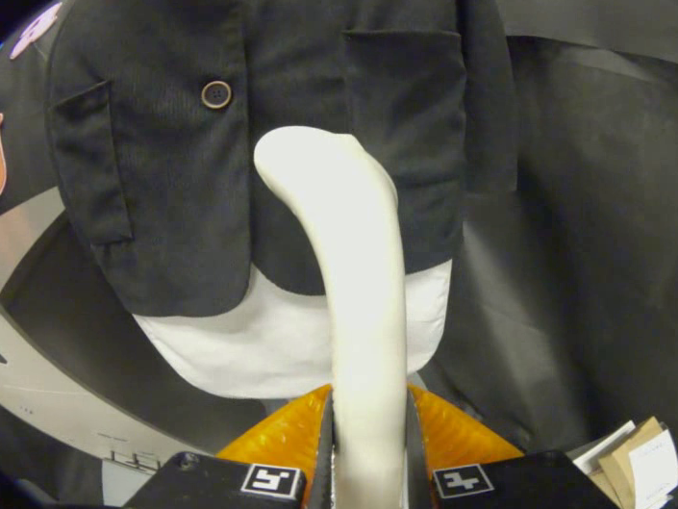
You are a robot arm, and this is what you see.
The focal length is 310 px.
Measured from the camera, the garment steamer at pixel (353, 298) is 12.4 centimetres away.
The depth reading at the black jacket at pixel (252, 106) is 19.4 centimetres.
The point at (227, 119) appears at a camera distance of 19.5 centimetres.
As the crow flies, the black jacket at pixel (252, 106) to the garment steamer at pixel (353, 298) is 17.4 centimetres.
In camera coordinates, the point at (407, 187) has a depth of 23.0 centimetres.
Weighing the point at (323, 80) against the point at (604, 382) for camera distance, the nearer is the point at (323, 80).
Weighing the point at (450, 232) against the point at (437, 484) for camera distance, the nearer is the point at (437, 484).
